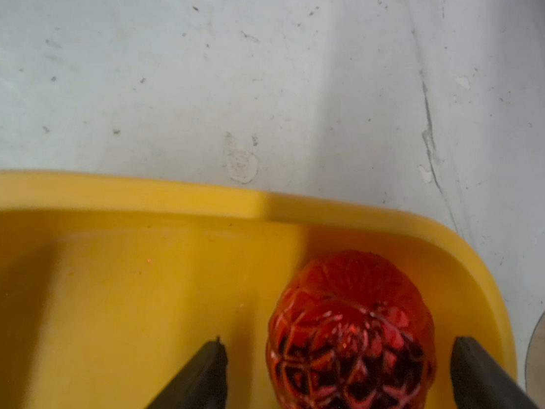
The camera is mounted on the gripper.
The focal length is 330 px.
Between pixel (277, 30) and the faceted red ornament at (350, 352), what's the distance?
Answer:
116 millimeters.
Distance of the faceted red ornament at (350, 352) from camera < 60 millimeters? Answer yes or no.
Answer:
No.
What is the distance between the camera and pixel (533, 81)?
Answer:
183 millimeters.
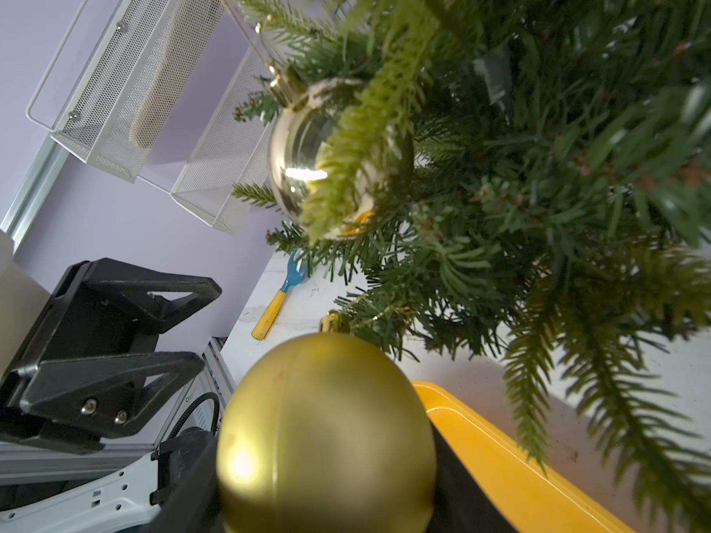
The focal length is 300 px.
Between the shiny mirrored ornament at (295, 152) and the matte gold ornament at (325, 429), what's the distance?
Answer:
81 millimeters.
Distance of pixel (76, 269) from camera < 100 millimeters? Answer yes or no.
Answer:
No.
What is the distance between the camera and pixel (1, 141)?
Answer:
365 millimeters.
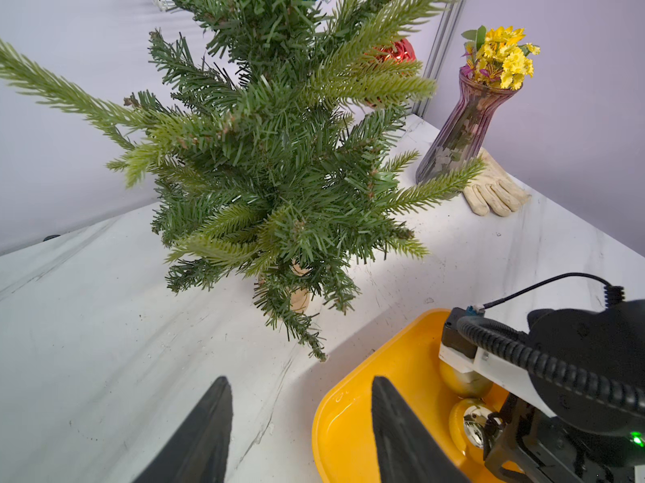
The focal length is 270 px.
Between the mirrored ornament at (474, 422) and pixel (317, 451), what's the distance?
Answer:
174 millimeters.
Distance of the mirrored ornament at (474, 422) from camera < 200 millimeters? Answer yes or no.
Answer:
No.
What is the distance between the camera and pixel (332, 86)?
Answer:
175 millimeters.
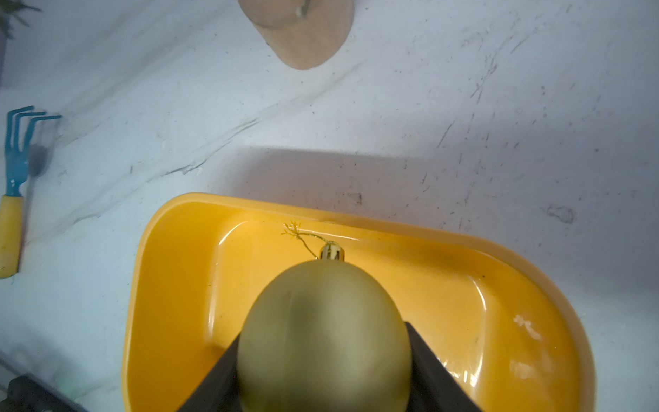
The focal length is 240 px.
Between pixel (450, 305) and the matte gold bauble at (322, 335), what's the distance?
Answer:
126 millimeters.
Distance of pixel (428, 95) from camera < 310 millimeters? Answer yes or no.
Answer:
Yes.
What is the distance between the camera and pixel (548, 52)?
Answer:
154 millimeters.
